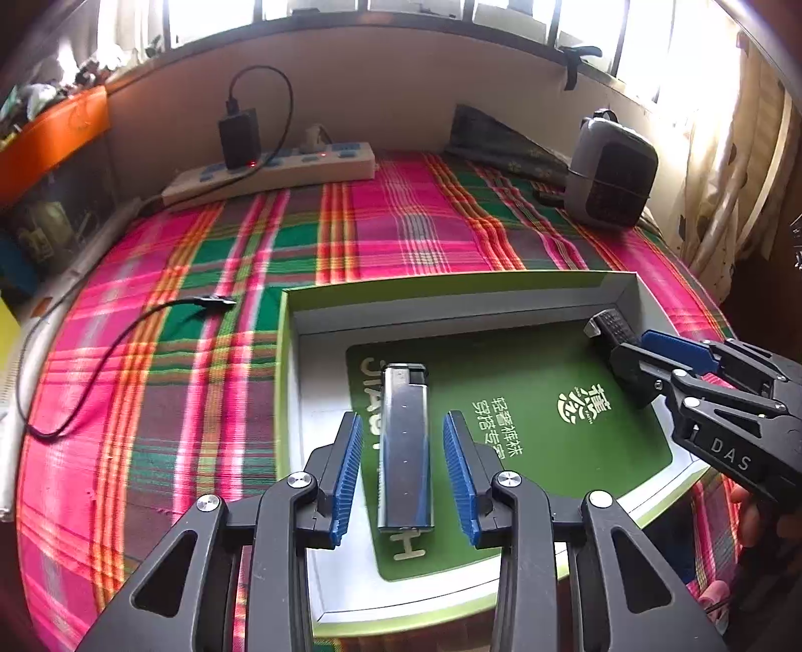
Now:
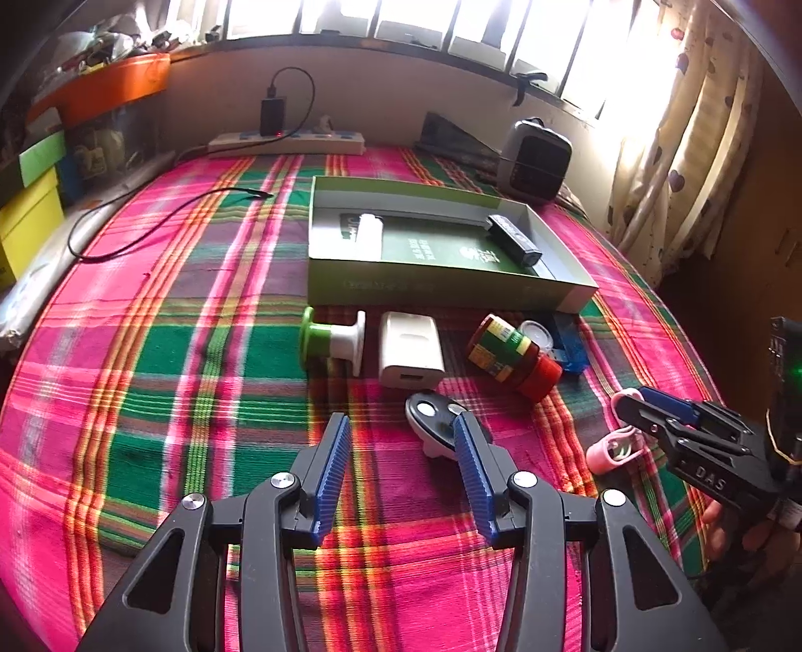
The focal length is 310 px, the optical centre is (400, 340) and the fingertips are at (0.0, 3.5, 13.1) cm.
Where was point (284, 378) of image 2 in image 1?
out of view
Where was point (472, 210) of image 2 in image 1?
[564, 296]
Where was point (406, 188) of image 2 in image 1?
[460, 284]
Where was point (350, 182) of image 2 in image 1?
[354, 290]
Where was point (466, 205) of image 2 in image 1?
[556, 293]
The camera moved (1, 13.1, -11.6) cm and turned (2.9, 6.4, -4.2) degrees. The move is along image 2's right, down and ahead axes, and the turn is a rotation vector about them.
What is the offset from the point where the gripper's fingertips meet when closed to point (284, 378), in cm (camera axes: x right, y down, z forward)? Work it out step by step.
In image 1: out of view, so can't triangulate
Estimated depth ≈ 15.7 cm
Right of the camera ≈ -6.2 cm
Down from the camera ≈ 2.0 cm
Offset = (right, down, depth) − fingertips = (-6.2, 2.0, 15.7) − (0.0, 3.5, 13.1) = (-6.2, -1.5, 2.6) cm
Between the fingers? no
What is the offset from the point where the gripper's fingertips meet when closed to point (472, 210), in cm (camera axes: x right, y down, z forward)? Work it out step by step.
In image 1: (564, 296)
Lens distortion: too large to triangulate
Estimated depth ≈ 31.3 cm
Right of the camera ≈ 8.0 cm
Down from the camera ≈ -14.3 cm
Offset = (right, down, depth) − fingertips = (8.0, -14.3, 31.3) − (0.0, 3.5, 13.1) = (8.0, -17.8, 18.2) cm
Between the fingers? no
